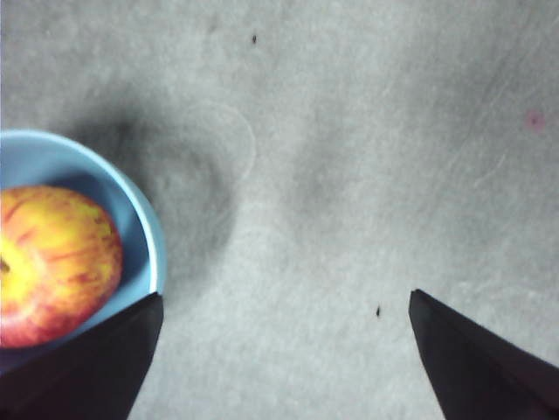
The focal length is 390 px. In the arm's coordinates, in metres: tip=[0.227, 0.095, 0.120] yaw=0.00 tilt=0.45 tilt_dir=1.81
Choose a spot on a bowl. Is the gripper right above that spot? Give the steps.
Bowl: pixel (36, 157)
Where the gripper would land: (306, 274)
Error right in the picture ≈ -0.134 m
Error up in the picture ≈ 0.058 m
Picture right, in the arm's axes = (cos(yaw), sin(yaw)) = (cos(0.00), sin(0.00)) = (1.000, 0.000)
Picture up, in the arm's axes = (-sin(yaw), cos(yaw)) = (0.000, 1.000)
Move = error right * picture right + error up * picture up = -0.134 * (1.000, 0.000) + 0.058 * (0.000, 1.000) = (-0.134, 0.058) m
Goal = tip + move = (0.227, 0.095) + (-0.134, 0.058) = (0.093, 0.153) m
Distance to move = sqrt((-0.134)^2 + 0.058^2) = 0.146 m
Lined up (within 0.02 m)? 0.146 >= 0.02, so no
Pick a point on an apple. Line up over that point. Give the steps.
Apple: pixel (61, 245)
Where the gripper would land: (306, 274)
Error right in the picture ≈ -0.100 m
Error up in the picture ≈ 0.016 m
Picture right, in the arm's axes = (cos(yaw), sin(yaw)) = (cos(0.00), sin(0.00)) = (1.000, 0.000)
Picture up, in the arm's axes = (-sin(yaw), cos(yaw)) = (0.000, 1.000)
Move = error right * picture right + error up * picture up = -0.100 * (1.000, 0.000) + 0.016 * (0.000, 1.000) = (-0.100, 0.016) m
Goal = tip + move = (0.227, 0.095) + (-0.100, 0.016) = (0.127, 0.111) m
Distance to move = sqrt((-0.100)^2 + 0.016^2) = 0.101 m
Lined up already (within 0.02 m)? 0.101 >= 0.02, so no
